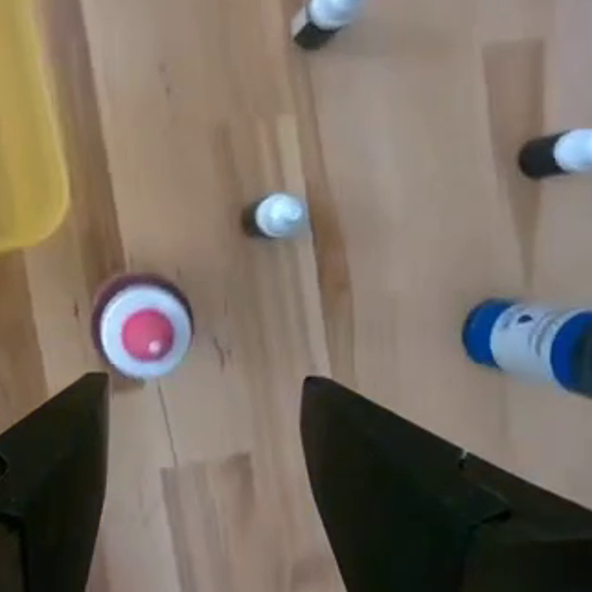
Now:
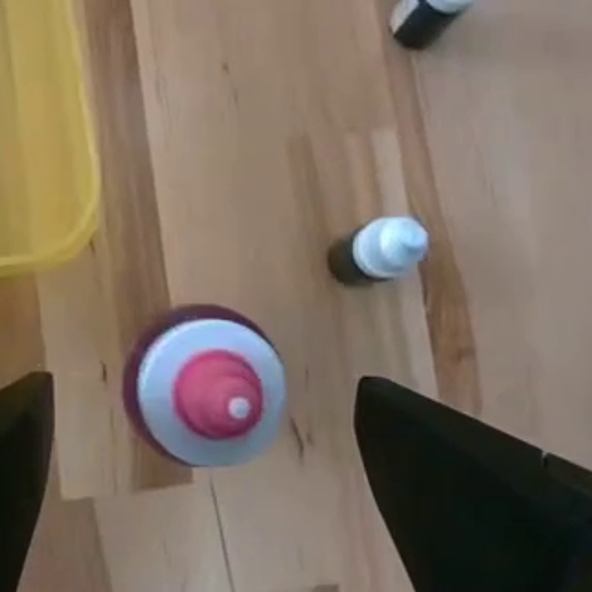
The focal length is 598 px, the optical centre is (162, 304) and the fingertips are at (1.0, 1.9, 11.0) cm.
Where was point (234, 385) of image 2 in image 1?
[164, 331]
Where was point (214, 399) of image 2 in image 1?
[151, 340]
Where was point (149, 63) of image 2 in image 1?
[101, 67]
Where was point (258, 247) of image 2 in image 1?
[188, 211]
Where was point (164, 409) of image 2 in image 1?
[117, 346]
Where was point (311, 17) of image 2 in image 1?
[228, 25]
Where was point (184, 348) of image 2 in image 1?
[128, 309]
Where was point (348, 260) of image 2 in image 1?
[253, 223]
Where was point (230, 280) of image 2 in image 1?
[168, 236]
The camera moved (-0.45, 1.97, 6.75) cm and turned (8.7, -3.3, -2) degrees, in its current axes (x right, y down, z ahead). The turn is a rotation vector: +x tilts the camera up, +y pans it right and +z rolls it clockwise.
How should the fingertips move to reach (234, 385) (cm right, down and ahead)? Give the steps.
Match in image 1: (164, 331)
Lens distortion: small
Corrected for the turn = (164, 331) rotated by (-8.7, 3.3, 2) degrees = (196, 424)
Parallax in y = 424 - 385 = 39 px
Pixels from centre = 424 - 304 = 120 px
Depth = (focal length · move down - pixels from centre · move ahead) / parallax = (598 · 1.97 - 120 · 6.75) / 39 = (1178.06 - 810) / 39 = 368.06 / 39 = 9.4 cm
Right of the camera = (x - centre x) · depth / focal length = (234 - 162) · 9.4 / 598 = 1.1 cm
Down from the camera = (y - centre y) · depth / focal length = (385 - 304) · 9.4 / 598 = 1.3 cm
From the fingertips = (right, down, depth) - fingertips = (1.1, 1.3, 9.4) - (1.0, 1.9, 11.0) = (0.1, -0.6, -1.6) cm
Is that point where the fingertips would close? maybe
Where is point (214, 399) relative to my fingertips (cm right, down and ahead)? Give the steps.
Match in image 1: (151, 340)
Lens distortion: small
Corrected for the turn = (151, 340) rotated by (-8.7, 3.3, 2) degrees = (183, 433)
Parallax in y = 433 - 399 = 34 px
Pixels from centre = 433 - 304 = 129 px
Depth = (focal length · move down - pixels from centre · move ahead) / parallax = (598 · 1.97 - 129 · 6.75) / 34 = (1178.06 - 870.75) / 34 = 307.31 / 34 = 9.0 cm
Right of the camera = (x - centre x) · depth / focal length = (214 - 162) · 9.0 / 598 = 0.8 cm
Down from the camera = (y - centre y) · depth / focal length = (399 - 304) · 9.0 / 598 = 1.4 cm
From the fingertips = (right, down, depth) - fingertips = (0.8, 1.4, 9.0) - (1.0, 1.9, 11.0) = (-0.2, -0.5, -2.0) cm
Is that point where the fingertips would close? maybe
